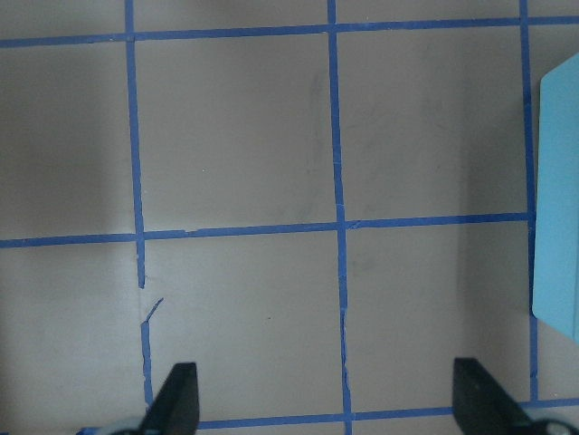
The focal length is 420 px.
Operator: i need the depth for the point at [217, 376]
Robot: Around 52.2 cm
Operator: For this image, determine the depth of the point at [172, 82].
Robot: Around 50.8 cm
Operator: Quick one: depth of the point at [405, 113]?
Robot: Around 51.4 cm
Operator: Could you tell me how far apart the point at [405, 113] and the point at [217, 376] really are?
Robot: Around 39.8 cm
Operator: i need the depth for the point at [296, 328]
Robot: Around 52.2 cm
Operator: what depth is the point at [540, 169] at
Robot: Around 51.6 cm
